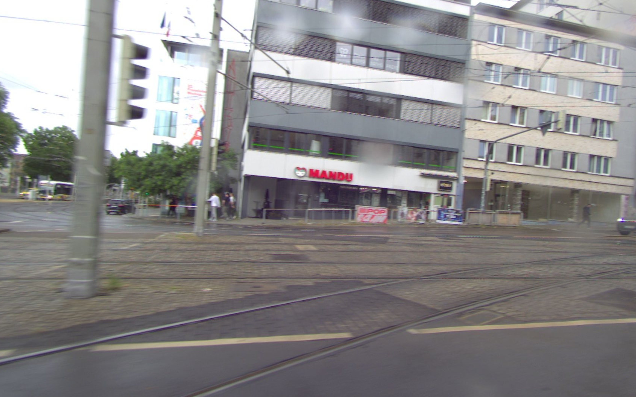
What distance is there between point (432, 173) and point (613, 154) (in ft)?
52.7

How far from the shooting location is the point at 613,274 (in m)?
7.55

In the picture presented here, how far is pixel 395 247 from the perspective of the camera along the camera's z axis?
1066 cm

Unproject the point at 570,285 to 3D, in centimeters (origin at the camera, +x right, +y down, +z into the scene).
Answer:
(435, 144, 655)

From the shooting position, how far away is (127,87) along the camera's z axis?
472cm

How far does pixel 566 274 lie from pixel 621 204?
99.6ft

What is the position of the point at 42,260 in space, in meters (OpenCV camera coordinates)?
(-5.34, 1.15, 7.01)

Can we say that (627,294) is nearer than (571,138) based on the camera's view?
Yes

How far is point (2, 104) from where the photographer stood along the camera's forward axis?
69511 millimetres

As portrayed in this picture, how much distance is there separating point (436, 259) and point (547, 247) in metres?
5.44

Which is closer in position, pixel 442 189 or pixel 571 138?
pixel 442 189

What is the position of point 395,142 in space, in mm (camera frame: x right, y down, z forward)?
(5394, -3744, 25955)

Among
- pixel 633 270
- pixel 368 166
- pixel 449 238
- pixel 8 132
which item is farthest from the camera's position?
pixel 8 132

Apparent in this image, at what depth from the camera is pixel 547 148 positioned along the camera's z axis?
2892 centimetres

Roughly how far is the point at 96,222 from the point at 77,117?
4.34 feet

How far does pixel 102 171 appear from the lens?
4840 millimetres

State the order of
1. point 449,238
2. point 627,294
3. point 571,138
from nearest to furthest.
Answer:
point 627,294 → point 449,238 → point 571,138

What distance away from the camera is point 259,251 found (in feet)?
28.6

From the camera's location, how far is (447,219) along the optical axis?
2346 centimetres

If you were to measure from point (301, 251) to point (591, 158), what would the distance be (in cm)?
3053

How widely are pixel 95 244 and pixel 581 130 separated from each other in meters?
34.5

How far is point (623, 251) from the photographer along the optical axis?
11273 millimetres
